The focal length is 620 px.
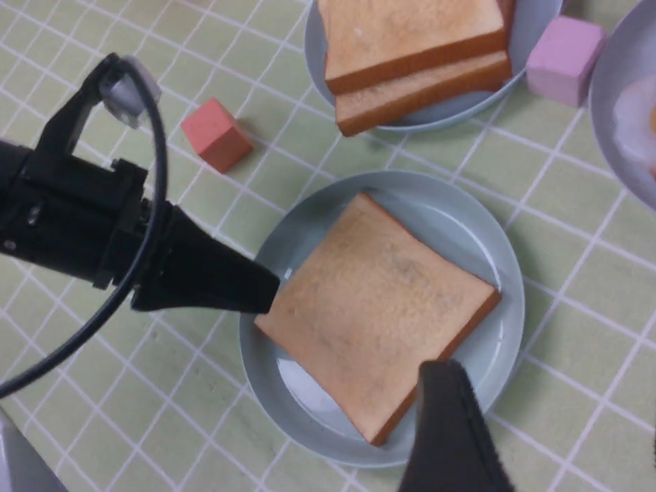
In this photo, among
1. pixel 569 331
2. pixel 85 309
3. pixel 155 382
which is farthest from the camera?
pixel 85 309

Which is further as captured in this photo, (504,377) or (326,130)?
(326,130)

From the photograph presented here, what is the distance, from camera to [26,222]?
314 millimetres

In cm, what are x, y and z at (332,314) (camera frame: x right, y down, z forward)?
(0.3, 4.5, 40.0)

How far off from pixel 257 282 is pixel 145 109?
0.127 meters

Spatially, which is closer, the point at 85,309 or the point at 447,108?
the point at 447,108

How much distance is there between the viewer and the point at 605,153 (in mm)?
370

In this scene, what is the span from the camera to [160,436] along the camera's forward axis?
0.438 meters

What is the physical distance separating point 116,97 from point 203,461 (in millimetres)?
243

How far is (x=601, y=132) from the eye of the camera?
37.9 centimetres

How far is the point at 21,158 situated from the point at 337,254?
0.197 meters

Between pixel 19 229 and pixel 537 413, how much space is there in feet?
0.975

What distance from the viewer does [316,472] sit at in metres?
0.388

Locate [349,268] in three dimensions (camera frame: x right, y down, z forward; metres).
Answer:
(0.014, 0.015, 0.407)

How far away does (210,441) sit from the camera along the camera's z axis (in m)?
0.422

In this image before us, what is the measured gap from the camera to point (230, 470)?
0.409 m

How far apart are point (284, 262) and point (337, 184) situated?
0.068 meters

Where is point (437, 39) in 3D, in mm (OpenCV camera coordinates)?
(69, -130, 397)

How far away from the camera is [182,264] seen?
329 millimetres

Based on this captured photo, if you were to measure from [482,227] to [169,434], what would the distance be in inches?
10.18

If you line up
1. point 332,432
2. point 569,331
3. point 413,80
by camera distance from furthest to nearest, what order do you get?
point 413,80
point 332,432
point 569,331

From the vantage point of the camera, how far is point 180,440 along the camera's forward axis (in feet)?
1.415

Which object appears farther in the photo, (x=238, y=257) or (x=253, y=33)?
(x=253, y=33)
